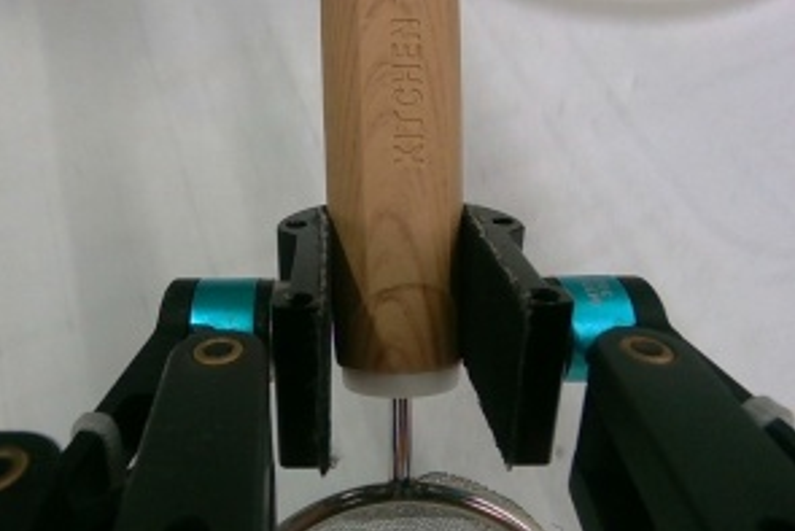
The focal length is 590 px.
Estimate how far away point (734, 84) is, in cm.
20.7
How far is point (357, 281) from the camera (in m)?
0.10
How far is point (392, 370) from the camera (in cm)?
9.7
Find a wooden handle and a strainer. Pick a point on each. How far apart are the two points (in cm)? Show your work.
Wooden handle: pixel (392, 30), depth ≈ 9.8 cm
Strainer: pixel (435, 513), depth ≈ 9.3 cm
Difference across the image ≈ 7.9 cm
Depth difference = 9.8 - 9.3 = 0.5 cm
Straight-line distance = √(difference across the image² + depth difference²) = √(7.9² + 0.5²) = 7.9 cm
